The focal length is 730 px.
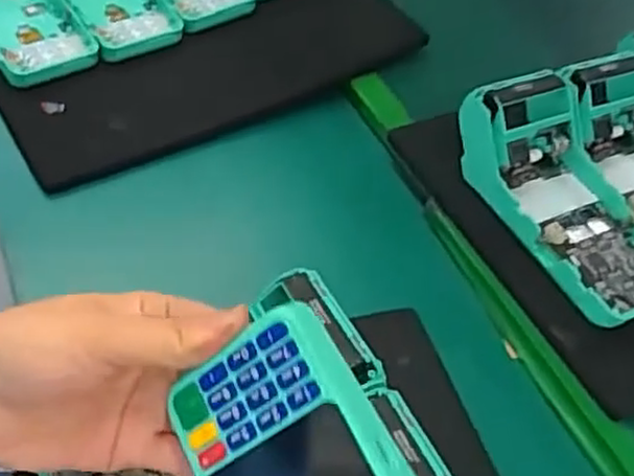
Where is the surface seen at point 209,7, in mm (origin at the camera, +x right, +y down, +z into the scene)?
(-94, -201, 630)

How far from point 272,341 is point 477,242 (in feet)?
0.892

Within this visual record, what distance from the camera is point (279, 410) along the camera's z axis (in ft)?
0.896

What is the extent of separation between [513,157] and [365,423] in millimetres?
291

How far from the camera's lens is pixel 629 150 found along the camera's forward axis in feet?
1.861

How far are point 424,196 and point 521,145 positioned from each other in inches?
3.07

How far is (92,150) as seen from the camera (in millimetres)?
519

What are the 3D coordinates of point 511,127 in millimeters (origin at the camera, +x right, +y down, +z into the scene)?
(129, -74, 500)

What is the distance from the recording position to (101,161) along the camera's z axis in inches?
20.29

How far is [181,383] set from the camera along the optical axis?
0.292 meters

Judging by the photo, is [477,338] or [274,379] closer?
[274,379]

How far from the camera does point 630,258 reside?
491 mm

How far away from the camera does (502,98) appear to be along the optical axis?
19.45 inches

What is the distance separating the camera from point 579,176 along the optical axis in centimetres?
53.6

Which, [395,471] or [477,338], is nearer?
[395,471]

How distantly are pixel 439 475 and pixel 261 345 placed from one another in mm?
115

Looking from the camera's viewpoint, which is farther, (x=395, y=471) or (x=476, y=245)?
(x=476, y=245)

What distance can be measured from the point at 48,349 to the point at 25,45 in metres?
0.378

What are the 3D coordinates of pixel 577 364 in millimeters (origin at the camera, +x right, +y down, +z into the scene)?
(154, 75, 452)

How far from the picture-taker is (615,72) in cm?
53.6

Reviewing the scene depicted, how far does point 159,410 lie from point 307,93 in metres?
0.333

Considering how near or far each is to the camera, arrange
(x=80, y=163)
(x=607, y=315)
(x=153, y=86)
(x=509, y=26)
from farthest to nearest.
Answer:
1. (x=509, y=26)
2. (x=153, y=86)
3. (x=80, y=163)
4. (x=607, y=315)

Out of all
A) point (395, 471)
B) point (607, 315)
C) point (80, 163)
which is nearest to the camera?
point (395, 471)
